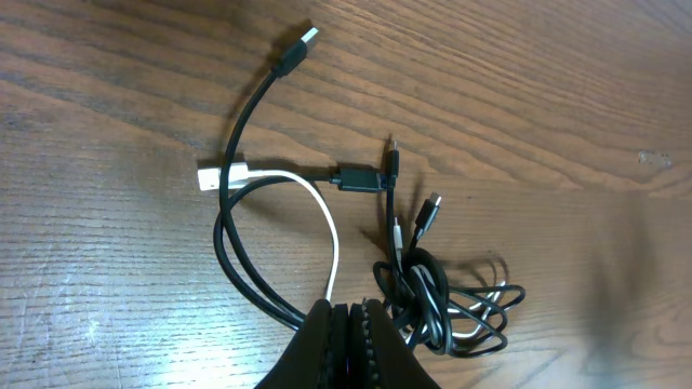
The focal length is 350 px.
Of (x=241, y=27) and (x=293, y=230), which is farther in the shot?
(x=293, y=230)

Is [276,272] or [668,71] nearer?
[276,272]

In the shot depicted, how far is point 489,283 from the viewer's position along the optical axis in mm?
315

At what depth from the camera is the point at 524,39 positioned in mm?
291

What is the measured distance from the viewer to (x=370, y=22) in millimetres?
226

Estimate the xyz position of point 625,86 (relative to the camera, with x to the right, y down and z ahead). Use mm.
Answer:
(293, -114, 368)

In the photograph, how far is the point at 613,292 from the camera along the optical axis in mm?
419

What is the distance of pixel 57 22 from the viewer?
15.7 cm

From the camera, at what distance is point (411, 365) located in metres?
0.061

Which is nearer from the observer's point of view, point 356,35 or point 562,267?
point 356,35

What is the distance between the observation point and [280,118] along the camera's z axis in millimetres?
209

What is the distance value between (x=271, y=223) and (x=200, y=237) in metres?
0.041

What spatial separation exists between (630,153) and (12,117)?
52.4cm

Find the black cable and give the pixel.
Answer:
(225, 165)

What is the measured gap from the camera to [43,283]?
0.168 metres

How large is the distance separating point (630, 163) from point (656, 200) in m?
0.087

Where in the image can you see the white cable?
(324,211)

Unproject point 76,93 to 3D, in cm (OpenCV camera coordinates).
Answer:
(-12.8, -4.8, 16.3)

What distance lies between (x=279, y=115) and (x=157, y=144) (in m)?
0.068
